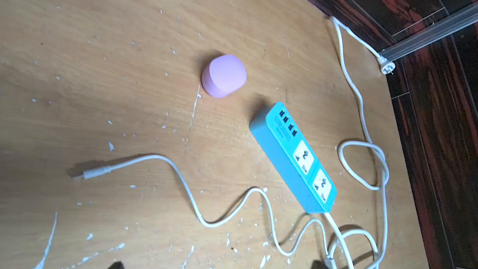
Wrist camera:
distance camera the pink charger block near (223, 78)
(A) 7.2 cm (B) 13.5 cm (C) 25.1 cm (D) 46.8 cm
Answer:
C
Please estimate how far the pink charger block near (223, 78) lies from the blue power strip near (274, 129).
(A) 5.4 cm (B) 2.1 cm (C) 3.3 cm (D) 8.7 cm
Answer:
D
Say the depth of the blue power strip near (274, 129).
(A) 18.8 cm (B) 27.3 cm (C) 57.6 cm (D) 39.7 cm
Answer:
B
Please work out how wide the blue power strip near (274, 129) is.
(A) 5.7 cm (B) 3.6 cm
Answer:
A
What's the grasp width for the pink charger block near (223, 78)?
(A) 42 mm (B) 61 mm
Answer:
A
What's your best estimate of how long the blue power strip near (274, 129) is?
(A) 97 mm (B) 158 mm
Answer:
B
